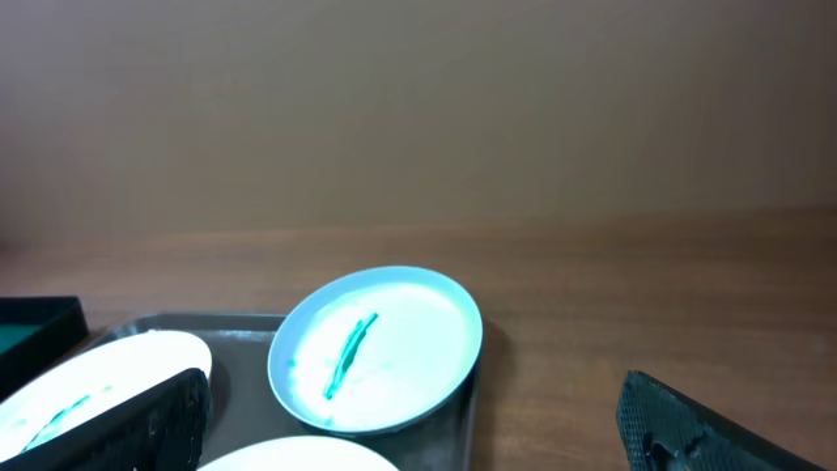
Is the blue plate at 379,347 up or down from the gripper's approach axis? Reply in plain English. Move the gripper down.
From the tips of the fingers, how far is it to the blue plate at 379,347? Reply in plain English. I'd put it at 288 millimetres.
